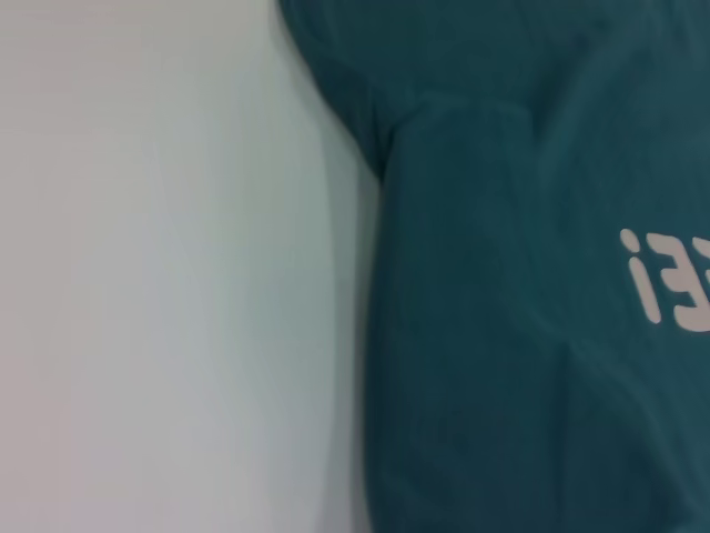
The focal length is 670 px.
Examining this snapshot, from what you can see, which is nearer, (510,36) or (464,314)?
(464,314)

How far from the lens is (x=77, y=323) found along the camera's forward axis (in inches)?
7.45

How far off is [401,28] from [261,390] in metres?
0.20

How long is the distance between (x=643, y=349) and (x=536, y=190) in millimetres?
85

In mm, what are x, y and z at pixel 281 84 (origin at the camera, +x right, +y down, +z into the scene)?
(-27, -75, 274)

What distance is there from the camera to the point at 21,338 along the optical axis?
18.0cm

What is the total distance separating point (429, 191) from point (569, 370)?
85 mm

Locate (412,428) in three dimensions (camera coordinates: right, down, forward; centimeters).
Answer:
(2.0, 5.0, 21.4)

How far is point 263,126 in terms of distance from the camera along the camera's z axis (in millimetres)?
258

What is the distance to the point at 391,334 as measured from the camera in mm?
227

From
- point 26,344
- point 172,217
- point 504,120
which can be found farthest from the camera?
point 504,120

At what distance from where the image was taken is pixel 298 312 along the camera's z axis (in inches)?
8.92

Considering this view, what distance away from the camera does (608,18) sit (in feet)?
1.45

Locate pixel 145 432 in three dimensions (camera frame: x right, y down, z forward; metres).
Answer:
(-0.055, 0.044, 0.185)

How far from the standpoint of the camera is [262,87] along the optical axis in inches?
10.54

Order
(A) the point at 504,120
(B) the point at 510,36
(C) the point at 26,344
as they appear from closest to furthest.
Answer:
(C) the point at 26,344 < (A) the point at 504,120 < (B) the point at 510,36

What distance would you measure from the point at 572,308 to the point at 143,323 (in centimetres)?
17.7

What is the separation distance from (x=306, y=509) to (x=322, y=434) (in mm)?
23

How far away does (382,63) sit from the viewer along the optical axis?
0.30 m

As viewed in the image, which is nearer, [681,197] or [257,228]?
[257,228]

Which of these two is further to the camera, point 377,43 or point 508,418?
point 377,43

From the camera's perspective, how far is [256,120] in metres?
0.26

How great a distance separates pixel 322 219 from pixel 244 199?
30 mm
